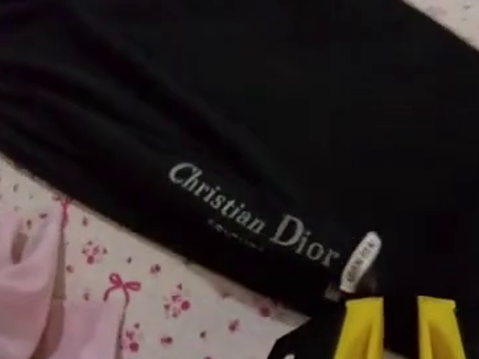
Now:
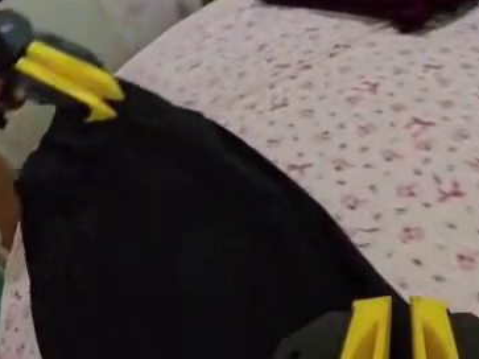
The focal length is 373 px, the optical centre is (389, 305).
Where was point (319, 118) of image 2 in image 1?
out of view
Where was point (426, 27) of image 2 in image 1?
out of view
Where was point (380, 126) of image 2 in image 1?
out of view
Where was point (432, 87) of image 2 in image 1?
out of view
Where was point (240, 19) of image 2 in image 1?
out of view
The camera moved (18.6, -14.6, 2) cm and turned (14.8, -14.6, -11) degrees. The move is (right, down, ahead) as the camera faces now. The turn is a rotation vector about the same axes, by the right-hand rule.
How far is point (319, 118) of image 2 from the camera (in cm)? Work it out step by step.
In image 1: out of view, so can't triangulate
Depth by eye ~ 46.6 cm
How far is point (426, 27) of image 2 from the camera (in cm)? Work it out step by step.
In image 1: out of view, so can't triangulate
Depth by eye ~ 56.6 cm
